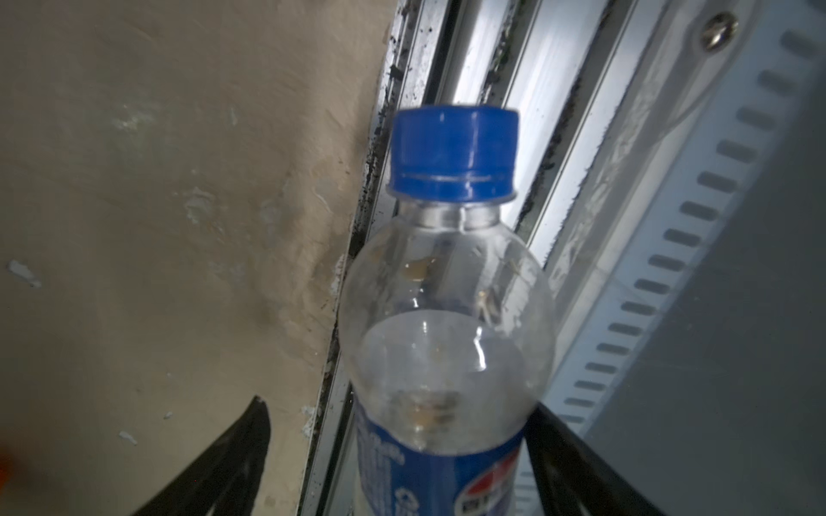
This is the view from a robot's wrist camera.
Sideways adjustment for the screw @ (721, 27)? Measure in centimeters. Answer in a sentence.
The lateral move that lines the hand up with the screw @ (721, 27) is 10.5 cm right.
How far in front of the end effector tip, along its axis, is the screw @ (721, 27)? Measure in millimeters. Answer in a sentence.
Moving straight along its axis, the tool tip reaches the level of the screw @ (721, 27) after 49 mm.
